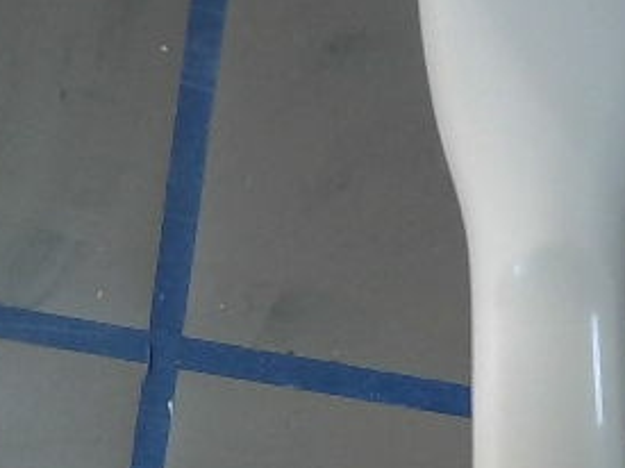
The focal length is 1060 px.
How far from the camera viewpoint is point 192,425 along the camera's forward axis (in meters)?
0.321

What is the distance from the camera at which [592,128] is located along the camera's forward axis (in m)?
0.152

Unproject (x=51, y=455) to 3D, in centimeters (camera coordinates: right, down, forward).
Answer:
(-7.8, 6.7, 32.6)

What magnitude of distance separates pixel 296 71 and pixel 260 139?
0.071 feet

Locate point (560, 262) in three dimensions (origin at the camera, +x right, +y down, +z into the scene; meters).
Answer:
(0.035, 0.004, 0.148)

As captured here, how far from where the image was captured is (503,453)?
0.472 feet

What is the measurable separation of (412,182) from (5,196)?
0.116 meters

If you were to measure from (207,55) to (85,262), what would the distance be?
0.227ft

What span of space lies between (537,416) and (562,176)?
35mm

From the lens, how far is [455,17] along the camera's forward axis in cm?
16.1

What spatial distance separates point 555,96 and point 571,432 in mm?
49

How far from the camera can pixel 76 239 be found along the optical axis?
32.0cm

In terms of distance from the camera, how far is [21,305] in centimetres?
32.3

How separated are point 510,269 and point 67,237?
0.644ft

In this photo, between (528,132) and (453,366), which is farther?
(453,366)

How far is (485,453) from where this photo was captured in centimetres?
14.7

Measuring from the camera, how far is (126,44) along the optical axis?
12.35 inches

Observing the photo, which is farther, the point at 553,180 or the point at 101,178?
the point at 101,178

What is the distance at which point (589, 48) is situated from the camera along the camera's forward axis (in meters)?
0.153

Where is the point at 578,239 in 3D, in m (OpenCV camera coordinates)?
(0.038, 0.001, 0.149)

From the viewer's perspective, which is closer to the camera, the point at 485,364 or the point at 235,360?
the point at 485,364
